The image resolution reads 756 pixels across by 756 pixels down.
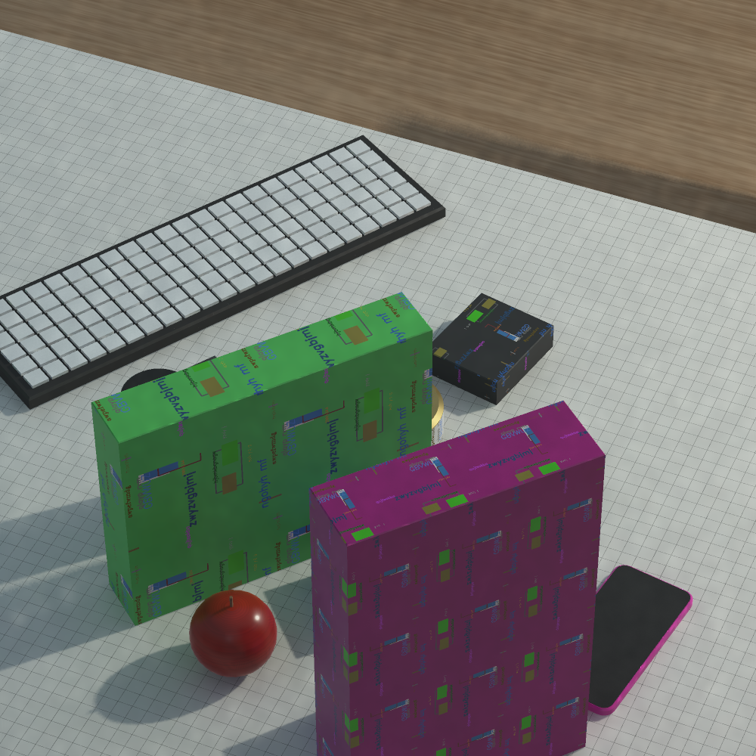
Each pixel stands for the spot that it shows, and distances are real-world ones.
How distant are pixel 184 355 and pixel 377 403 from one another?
1.004 ft

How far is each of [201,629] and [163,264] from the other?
1.526ft

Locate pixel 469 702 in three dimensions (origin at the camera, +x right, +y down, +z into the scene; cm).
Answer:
(6.6, 23.3, 208.9)

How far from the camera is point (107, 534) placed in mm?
2264

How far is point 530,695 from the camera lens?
2117 millimetres

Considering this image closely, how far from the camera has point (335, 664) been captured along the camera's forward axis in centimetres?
202.9

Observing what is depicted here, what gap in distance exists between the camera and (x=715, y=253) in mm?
2602

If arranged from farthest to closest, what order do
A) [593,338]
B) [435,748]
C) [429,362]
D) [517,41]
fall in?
[517,41], [593,338], [429,362], [435,748]

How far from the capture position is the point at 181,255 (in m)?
2.578

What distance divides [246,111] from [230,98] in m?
0.025

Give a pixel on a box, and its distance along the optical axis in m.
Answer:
(460, 594), 2.004 m

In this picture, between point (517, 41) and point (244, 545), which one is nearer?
point (244, 545)

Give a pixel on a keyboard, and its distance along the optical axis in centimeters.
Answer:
(204,268), 256.5 centimeters

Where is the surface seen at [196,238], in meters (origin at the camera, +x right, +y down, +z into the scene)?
(-0.162, -0.124, 2.594)

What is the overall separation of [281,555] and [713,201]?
1602mm

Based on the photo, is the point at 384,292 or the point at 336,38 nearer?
the point at 384,292

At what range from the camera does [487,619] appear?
6.679 feet

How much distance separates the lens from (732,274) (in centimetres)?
258.1

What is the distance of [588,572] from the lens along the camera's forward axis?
2.054m
